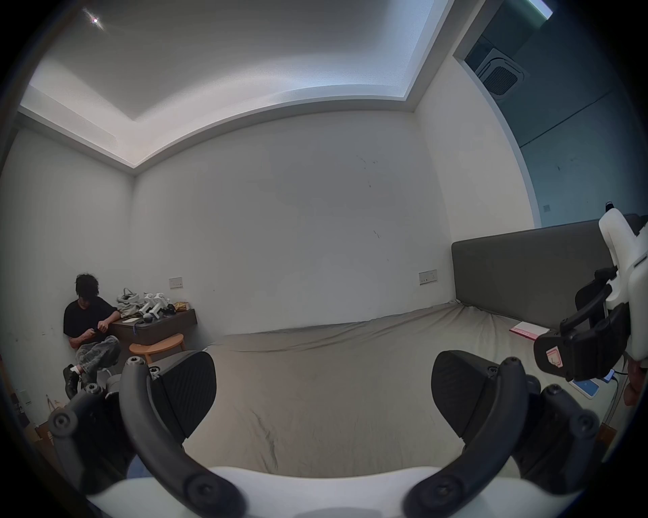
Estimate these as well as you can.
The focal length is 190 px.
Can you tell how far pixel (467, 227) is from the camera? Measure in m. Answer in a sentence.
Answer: Measured from the camera, pixel (467, 227) is 1.18 metres away.
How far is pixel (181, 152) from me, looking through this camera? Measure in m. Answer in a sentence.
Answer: Pixel (181, 152) appears at a camera distance of 1.44 metres.
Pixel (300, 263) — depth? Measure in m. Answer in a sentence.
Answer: The z-distance from the camera to pixel (300, 263) is 1.42 metres.
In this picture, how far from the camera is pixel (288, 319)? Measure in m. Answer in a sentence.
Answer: Pixel (288, 319) has a depth from the camera of 1.42 metres.
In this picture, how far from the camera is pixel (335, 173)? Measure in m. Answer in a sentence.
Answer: The depth at pixel (335, 173) is 1.43 metres.
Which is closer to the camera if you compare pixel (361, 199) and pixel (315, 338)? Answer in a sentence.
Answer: Out of pixel (361, 199) and pixel (315, 338), closest to the camera is pixel (315, 338).
